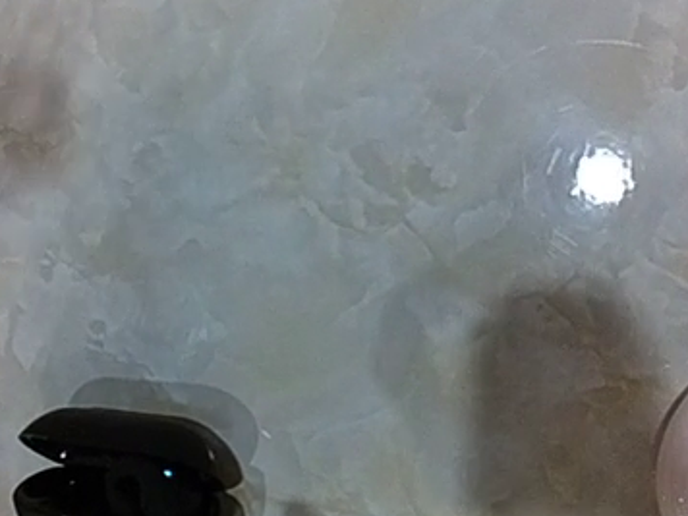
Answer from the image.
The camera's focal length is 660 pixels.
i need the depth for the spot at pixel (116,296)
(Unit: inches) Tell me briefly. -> Looking through the camera, the spot at pixel (116,296) is about 7.0 in away.
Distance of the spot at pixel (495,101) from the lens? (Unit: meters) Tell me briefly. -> In this image, the depth of the spot at pixel (495,101) is roughly 0.143 m.
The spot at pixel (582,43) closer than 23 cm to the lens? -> Yep.
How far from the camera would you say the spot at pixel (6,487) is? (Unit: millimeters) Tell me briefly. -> The distance between the lens and the spot at pixel (6,487) is 194 mm.
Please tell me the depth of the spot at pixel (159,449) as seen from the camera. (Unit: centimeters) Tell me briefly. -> Along the camera's viewing axis, the spot at pixel (159,449) is 14.7 cm out.
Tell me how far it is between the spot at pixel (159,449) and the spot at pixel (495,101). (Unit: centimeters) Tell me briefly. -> Straight-line distance, the spot at pixel (159,449) to the spot at pixel (495,101): 11.2 cm.
